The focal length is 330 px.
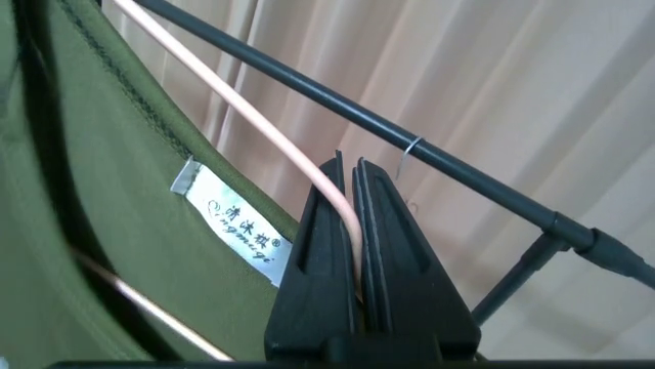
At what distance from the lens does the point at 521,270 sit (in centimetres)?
35.6
